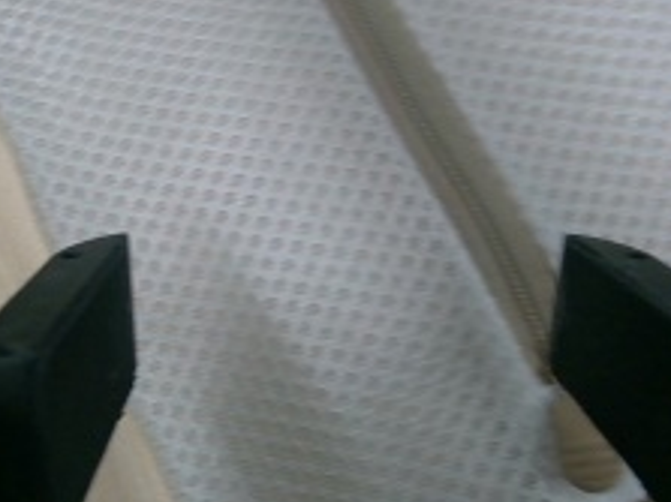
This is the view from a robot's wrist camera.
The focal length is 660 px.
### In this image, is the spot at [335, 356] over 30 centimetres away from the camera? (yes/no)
no

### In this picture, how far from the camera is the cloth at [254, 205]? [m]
0.13 metres

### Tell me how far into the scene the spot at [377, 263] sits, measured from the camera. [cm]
13 centimetres

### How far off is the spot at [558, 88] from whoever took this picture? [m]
0.13 metres

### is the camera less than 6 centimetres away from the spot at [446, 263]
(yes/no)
no

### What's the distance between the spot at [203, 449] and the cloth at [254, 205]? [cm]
5 centimetres

